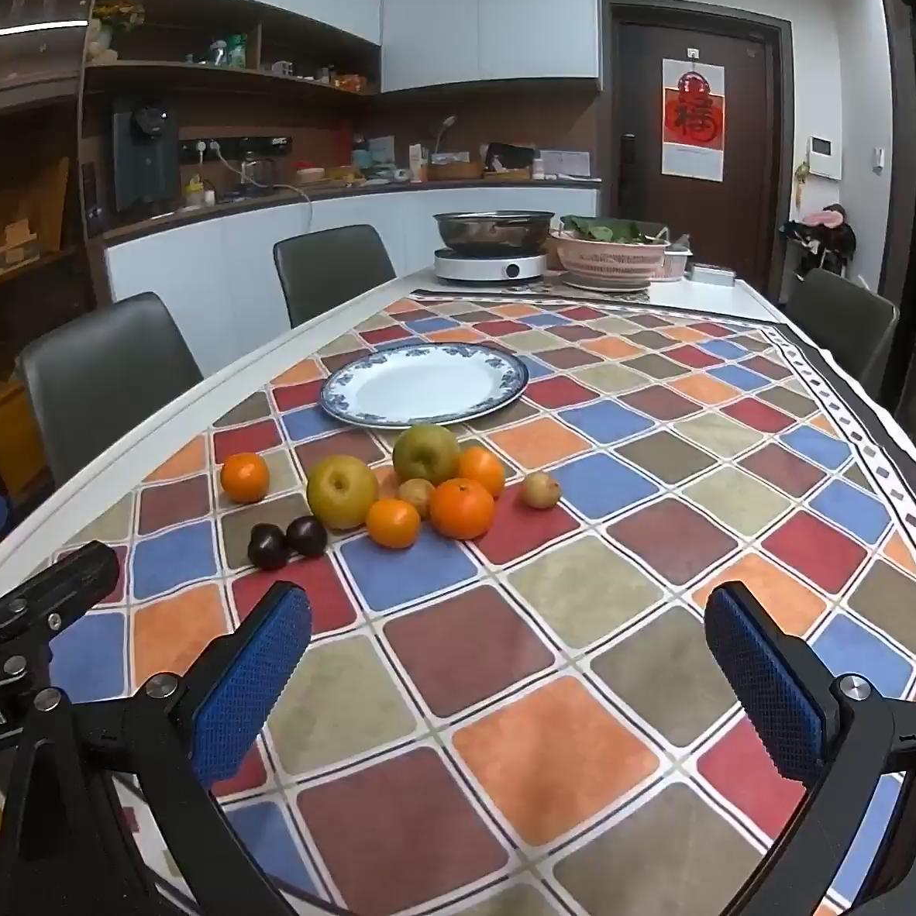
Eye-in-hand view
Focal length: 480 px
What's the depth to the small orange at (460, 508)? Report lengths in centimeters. roughly 28.5 centimetres
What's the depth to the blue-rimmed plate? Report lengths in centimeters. roughly 50.3 centimetres
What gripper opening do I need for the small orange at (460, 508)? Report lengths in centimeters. roughly 3.9 centimetres
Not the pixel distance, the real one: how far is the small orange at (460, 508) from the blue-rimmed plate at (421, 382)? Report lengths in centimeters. roughly 25.0 centimetres
